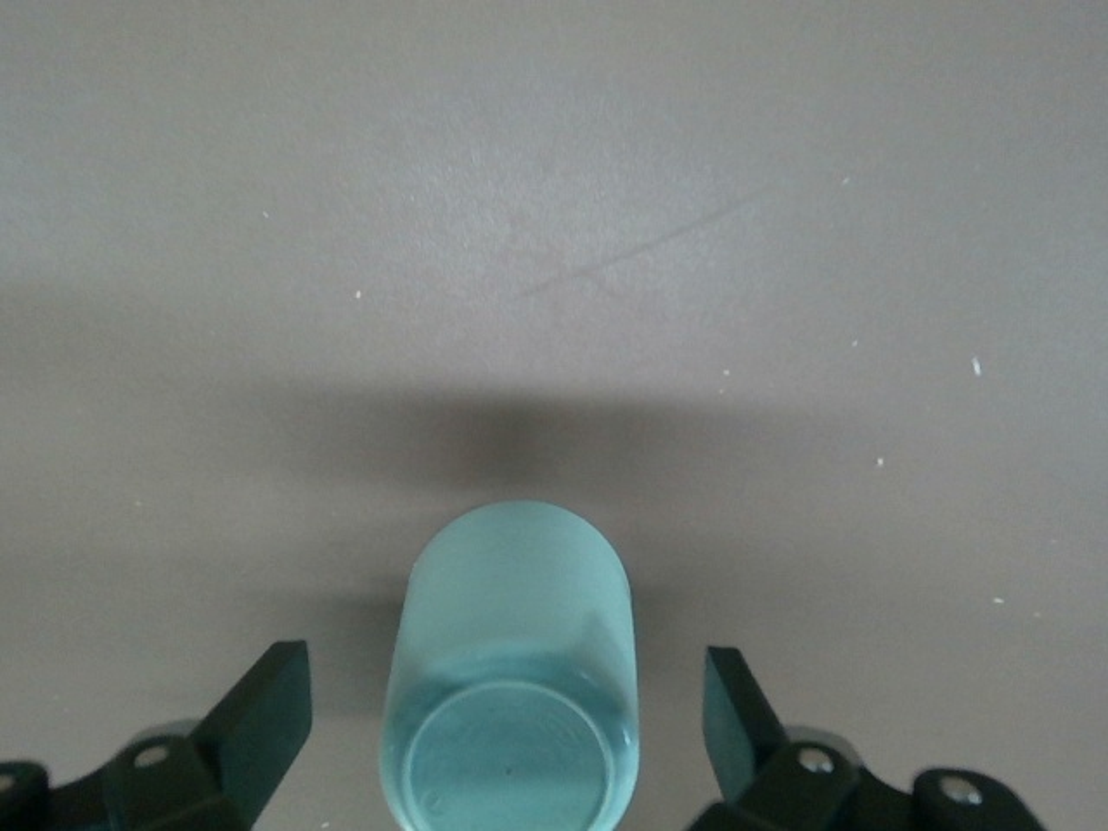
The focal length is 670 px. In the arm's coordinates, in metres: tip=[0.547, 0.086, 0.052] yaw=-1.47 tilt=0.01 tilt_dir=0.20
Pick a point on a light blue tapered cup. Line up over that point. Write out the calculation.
Light blue tapered cup: pixel (513, 700)
Spot straight below the gripper: (514, 662)
Offset right in the picture: about 0.001 m
Offset up in the picture: about 0.005 m (as if seen from straight overhead; perspective puts the point's pixel below the landing spot)
Picture right, in the arm's axes = (cos(yaw), sin(yaw)) = (cos(-1.47), sin(-1.47)) = (0.101, -0.995)
Picture up, in the arm's axes = (-sin(yaw), cos(yaw)) = (0.995, 0.101)
Move = offset right * picture right + offset up * picture up = 0.001 * (0.101, -0.995) + 0.005 * (0.995, 0.101) = (0.005, 0.000) m
New position = tip + move = (0.547, 0.086) + (0.005, 0.000) = (0.552, 0.086) m
Distance to move = sqrt(0.005^2 + 0.000^2) = 0.005 m
Lined up before moving (within 0.02 m)? 0.005 < 0.02, so yes
